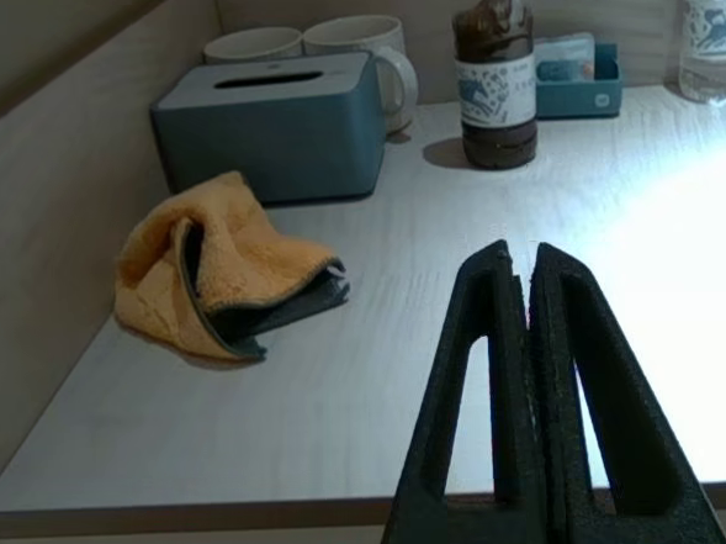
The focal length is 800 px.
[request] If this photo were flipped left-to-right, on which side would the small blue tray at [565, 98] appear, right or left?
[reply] left
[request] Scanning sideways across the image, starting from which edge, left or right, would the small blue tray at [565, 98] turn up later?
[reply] left
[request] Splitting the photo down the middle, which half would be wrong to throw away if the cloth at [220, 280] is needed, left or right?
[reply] left
